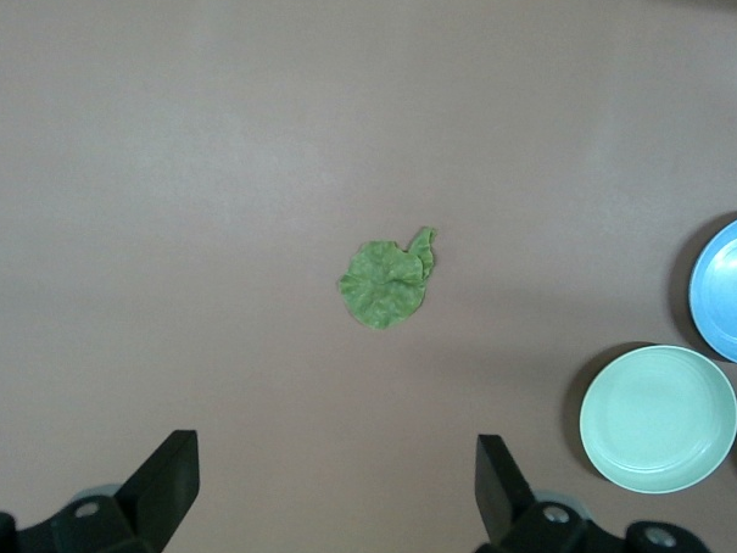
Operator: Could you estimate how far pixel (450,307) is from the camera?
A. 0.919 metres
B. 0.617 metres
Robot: B
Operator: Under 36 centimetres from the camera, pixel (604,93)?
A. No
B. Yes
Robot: A
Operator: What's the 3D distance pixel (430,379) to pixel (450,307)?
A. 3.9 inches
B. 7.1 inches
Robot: A
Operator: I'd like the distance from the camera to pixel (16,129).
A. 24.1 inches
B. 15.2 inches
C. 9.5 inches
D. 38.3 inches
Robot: A
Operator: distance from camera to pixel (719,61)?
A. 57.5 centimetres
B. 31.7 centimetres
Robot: A
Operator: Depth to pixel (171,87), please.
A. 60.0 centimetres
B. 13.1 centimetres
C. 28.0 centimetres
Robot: A
